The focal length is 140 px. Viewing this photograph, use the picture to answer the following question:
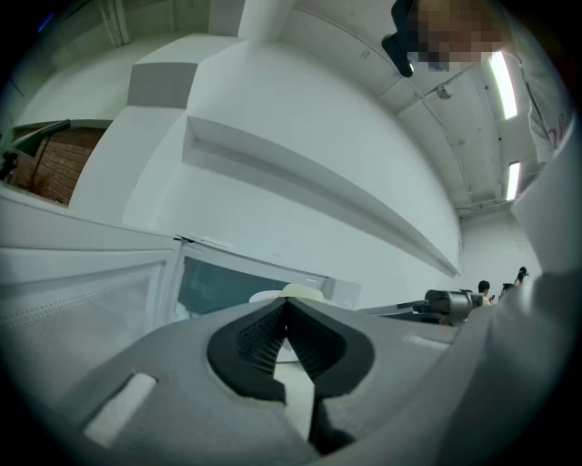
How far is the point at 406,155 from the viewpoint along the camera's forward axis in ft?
3.48

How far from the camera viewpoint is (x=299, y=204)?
0.72m

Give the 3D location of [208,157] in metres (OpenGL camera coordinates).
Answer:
(-0.399, 0.365, -0.580)

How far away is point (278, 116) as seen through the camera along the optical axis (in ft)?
1.83

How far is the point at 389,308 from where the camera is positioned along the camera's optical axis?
0.13 m

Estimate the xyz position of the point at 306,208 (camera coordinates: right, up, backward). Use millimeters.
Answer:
(98, 120, -732)

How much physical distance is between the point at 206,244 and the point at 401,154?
1.67 metres

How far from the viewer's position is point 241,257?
266 millimetres

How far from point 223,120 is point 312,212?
0.62 metres

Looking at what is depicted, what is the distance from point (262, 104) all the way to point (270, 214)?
1.869 feet

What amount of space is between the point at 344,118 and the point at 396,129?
99.8 cm

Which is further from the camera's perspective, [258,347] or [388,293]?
[388,293]

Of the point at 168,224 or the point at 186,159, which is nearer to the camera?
the point at 168,224

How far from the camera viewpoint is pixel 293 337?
0.300 feet

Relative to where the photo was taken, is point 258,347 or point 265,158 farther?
point 265,158

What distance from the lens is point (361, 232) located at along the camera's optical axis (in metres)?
0.86

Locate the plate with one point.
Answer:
(272, 298)

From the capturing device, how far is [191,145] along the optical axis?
54.0 cm
